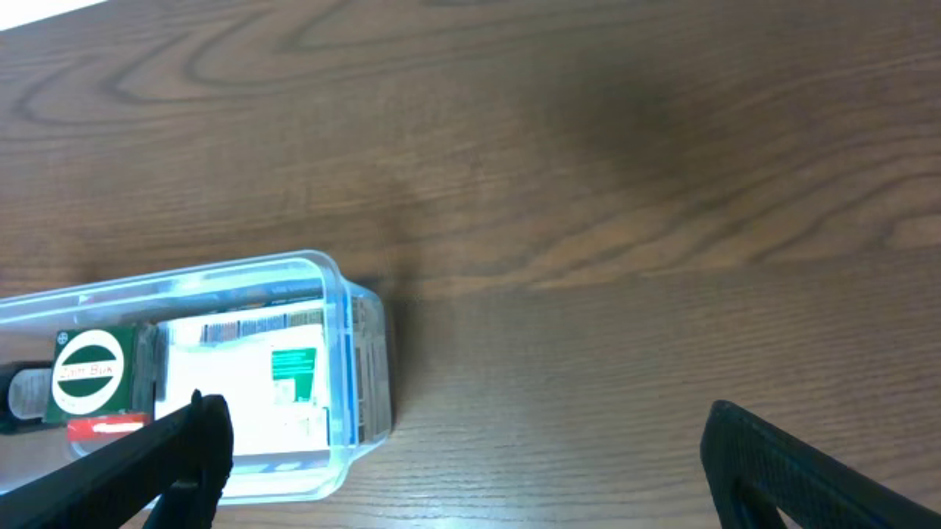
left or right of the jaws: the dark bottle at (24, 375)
Going by the photo, left.
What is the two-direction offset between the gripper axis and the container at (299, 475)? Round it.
The alignment correction needed for the container at (299, 475) in the tool frame is 10 centimetres to the left and 16 centimetres down.
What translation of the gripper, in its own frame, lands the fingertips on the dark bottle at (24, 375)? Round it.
Shift 32 centimetres to the left, 15 centimetres down and 21 centimetres forward.
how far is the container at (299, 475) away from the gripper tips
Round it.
Roughly 23 centimetres.
